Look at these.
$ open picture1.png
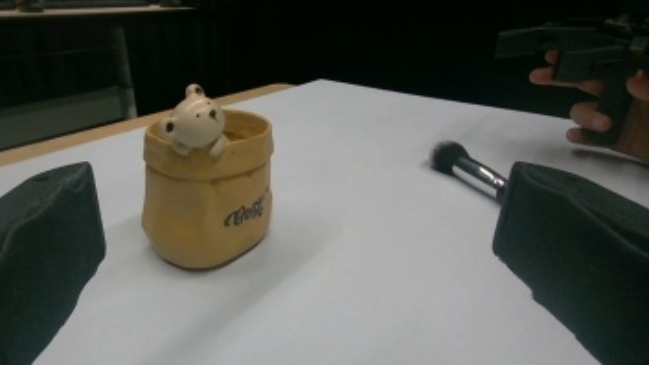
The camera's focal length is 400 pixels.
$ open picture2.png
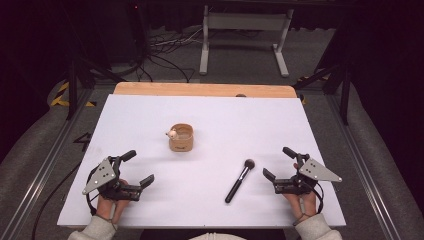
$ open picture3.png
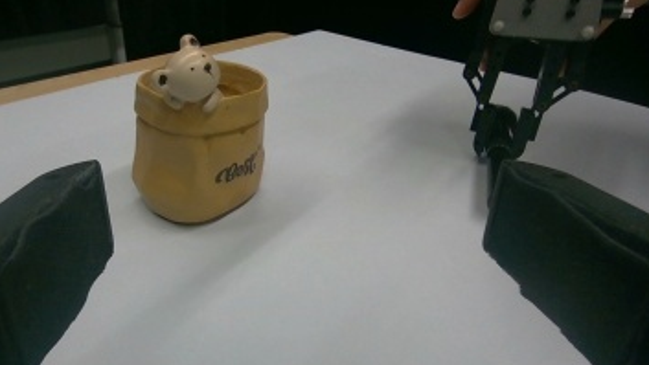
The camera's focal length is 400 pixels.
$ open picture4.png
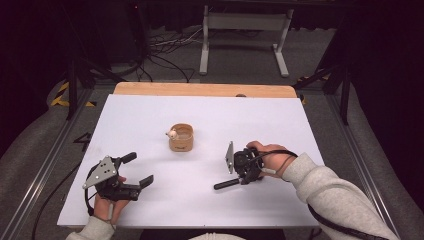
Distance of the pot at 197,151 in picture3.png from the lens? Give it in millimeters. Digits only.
216

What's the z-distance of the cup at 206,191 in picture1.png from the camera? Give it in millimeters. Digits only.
218

